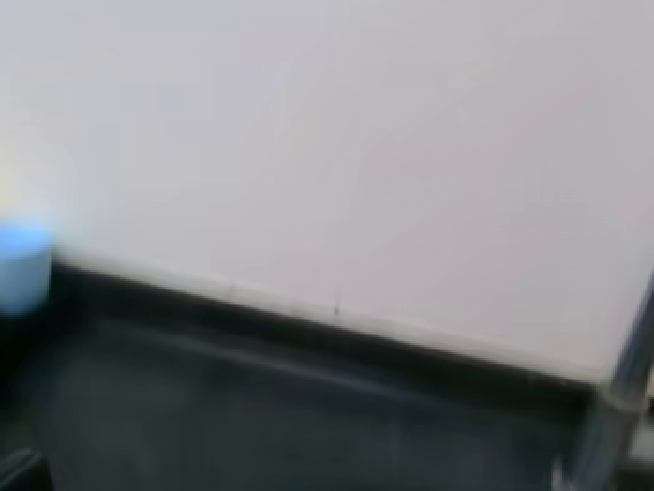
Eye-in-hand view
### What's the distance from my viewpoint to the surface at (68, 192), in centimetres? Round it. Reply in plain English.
Roughly 57 centimeters from the viewpoint.

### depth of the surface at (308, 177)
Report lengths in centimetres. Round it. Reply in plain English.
51 centimeters from the camera.

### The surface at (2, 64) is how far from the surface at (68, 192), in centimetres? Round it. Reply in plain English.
It's about 12 centimeters.

